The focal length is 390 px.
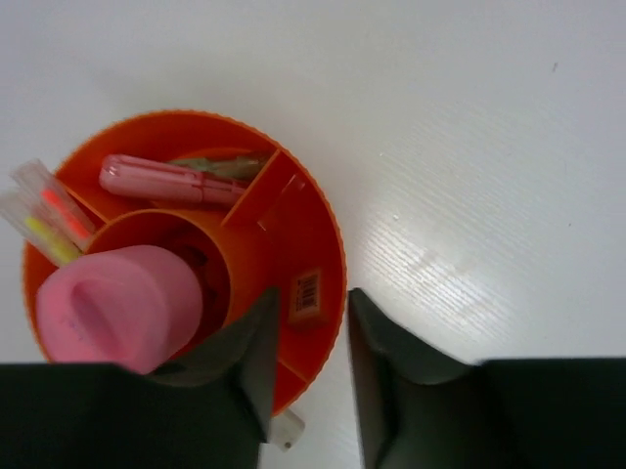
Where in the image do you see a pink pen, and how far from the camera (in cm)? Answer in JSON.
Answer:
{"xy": [161, 179], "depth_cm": 18.7}

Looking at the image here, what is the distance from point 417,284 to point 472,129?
10.8cm

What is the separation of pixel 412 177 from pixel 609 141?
12.9 cm

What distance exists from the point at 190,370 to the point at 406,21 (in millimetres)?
255

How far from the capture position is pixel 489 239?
9.94 inches

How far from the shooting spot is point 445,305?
0.256 meters

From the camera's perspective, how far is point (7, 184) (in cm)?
26.6

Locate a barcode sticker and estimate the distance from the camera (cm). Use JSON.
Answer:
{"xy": [306, 296], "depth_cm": 19.0}

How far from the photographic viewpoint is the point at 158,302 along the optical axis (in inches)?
4.55

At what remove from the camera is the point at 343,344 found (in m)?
0.261

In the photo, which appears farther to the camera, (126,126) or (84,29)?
(84,29)

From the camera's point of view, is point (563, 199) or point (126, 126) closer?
point (126, 126)

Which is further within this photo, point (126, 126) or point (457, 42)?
point (457, 42)

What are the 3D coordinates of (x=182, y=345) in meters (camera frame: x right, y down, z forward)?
(-0.046, 0.036, 0.128)

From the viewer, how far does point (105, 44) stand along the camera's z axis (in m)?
0.258

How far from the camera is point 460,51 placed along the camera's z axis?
24.7 centimetres

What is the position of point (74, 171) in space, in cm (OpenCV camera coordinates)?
(-11.3, -3.1, 17.5)

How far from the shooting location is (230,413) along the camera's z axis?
5.6cm

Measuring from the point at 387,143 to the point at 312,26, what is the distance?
9.1cm
